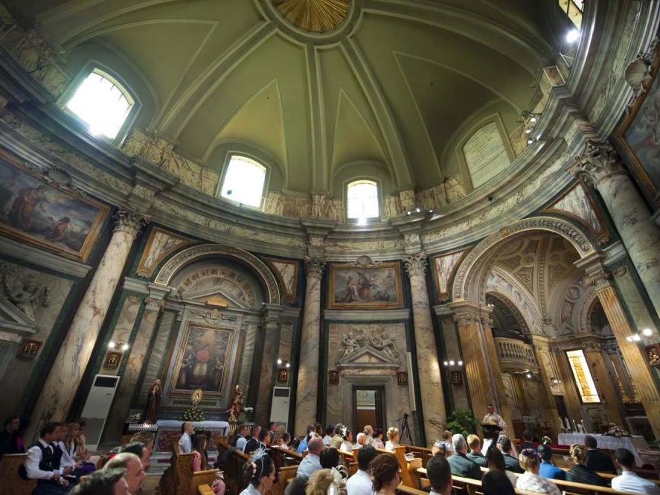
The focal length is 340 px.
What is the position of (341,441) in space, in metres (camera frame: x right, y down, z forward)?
(0.24, 4.17, 7.28)

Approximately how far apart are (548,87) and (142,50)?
1459 centimetres

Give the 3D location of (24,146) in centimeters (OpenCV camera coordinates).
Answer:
(-852, -282, 945)

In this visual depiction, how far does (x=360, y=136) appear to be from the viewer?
16.9 meters

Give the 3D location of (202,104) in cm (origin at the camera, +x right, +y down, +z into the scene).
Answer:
(-548, -612, 1452)

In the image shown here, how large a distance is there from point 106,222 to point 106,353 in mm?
4173

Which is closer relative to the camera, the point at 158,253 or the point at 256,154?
the point at 158,253

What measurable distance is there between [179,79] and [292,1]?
5.59 m

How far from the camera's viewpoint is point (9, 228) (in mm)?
8889

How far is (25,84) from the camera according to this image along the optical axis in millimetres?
9242

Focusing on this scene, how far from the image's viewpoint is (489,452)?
13.3ft

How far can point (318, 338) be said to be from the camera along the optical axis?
1281 cm

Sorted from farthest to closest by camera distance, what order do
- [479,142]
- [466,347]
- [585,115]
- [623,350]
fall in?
[479,142] → [466,347] → [585,115] → [623,350]

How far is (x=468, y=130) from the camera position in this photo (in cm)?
1500

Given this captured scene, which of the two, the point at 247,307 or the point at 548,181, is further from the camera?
the point at 247,307

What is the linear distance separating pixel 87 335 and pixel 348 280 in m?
9.11

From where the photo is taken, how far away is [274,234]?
14845 millimetres

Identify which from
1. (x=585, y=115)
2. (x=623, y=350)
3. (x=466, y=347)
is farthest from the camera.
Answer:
(x=466, y=347)

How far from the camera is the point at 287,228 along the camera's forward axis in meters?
14.9

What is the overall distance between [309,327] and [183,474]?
26.1ft

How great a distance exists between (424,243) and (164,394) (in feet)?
36.5

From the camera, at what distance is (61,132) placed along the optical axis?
10390 millimetres

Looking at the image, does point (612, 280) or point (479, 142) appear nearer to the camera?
point (612, 280)
